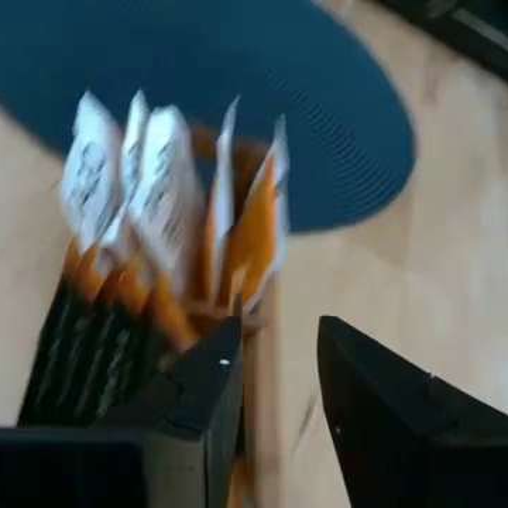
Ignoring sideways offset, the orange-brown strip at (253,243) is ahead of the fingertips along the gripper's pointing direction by 57 mm.
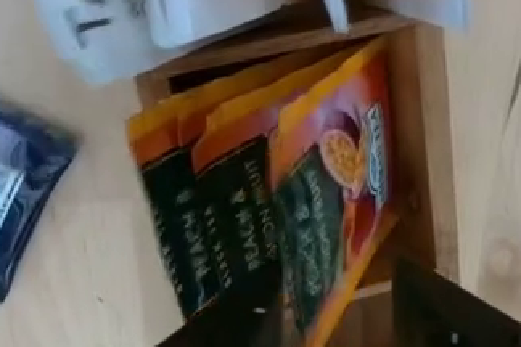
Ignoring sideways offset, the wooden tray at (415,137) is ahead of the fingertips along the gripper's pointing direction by 41 mm.
